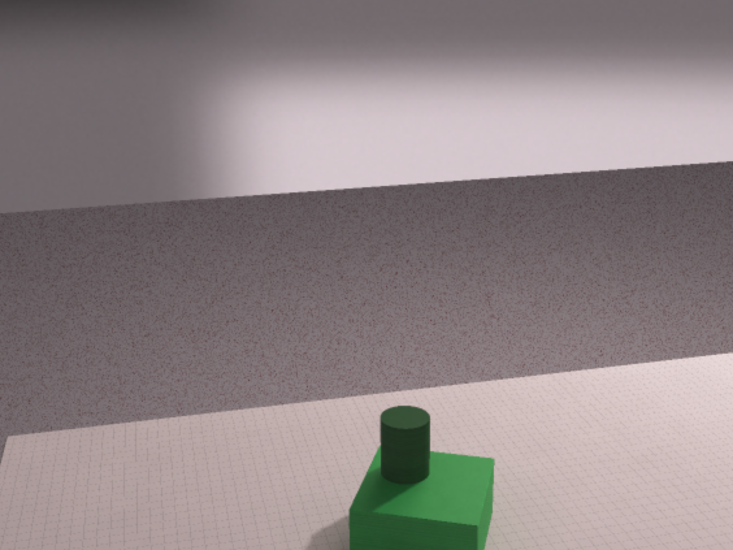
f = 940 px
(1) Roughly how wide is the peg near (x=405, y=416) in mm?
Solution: 30
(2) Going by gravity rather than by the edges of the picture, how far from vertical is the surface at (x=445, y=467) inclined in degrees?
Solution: 90
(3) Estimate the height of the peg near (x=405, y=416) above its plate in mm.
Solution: 37
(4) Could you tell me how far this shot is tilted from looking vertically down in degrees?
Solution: 71
